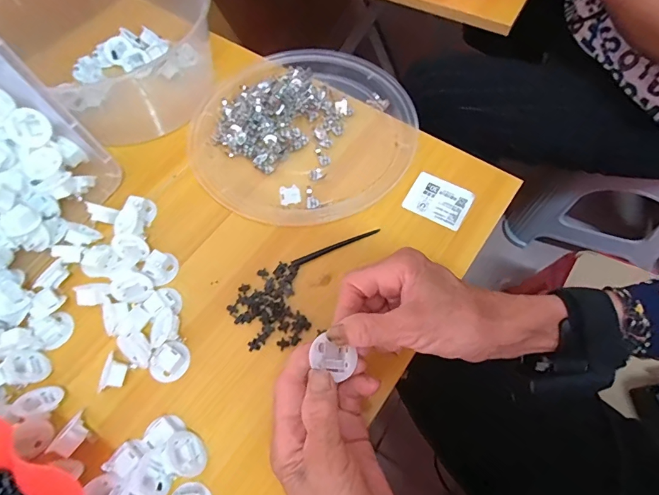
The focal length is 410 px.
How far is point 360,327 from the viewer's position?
26.5 centimetres

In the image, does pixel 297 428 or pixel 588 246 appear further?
pixel 588 246

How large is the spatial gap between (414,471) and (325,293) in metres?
0.550

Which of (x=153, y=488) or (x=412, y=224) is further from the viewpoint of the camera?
(x=412, y=224)

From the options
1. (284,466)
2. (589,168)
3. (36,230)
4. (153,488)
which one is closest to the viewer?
(284,466)

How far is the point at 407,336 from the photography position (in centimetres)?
25.8

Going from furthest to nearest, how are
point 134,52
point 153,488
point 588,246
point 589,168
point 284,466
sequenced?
point 588,246
point 589,168
point 134,52
point 153,488
point 284,466

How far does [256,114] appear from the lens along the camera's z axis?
447 millimetres

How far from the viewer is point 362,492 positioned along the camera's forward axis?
242 millimetres

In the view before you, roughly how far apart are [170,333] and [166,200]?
0.145m

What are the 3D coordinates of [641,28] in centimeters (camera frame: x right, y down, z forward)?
(32.5, -22.9, 42.7)

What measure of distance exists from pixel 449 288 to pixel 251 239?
7.75 inches

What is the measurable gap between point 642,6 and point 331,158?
0.354m

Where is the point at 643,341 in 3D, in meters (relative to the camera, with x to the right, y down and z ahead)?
(0.195, 0.058, 0.254)

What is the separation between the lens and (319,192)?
407mm

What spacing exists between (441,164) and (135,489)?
37.7cm

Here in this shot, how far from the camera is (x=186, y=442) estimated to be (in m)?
0.306

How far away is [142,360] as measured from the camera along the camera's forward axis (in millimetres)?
333

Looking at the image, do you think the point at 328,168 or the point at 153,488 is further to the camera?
the point at 328,168

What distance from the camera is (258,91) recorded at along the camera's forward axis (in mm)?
463

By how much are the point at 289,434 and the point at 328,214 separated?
0.200 metres

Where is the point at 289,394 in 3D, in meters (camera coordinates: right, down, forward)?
(-0.026, 0.097, 0.275)

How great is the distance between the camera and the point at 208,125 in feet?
1.458
